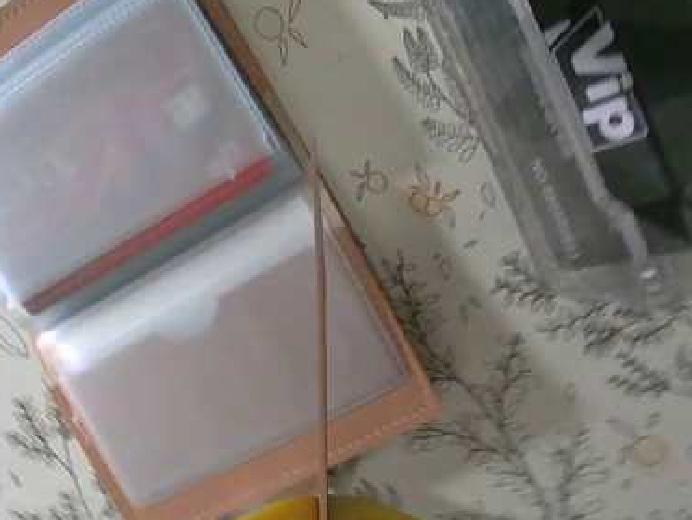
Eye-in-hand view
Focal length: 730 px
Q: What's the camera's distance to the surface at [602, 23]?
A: 15.1 cm
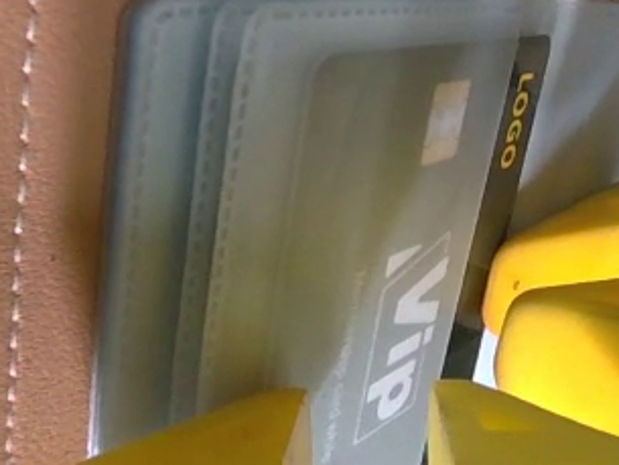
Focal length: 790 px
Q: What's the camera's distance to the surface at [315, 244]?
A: 9.3 cm
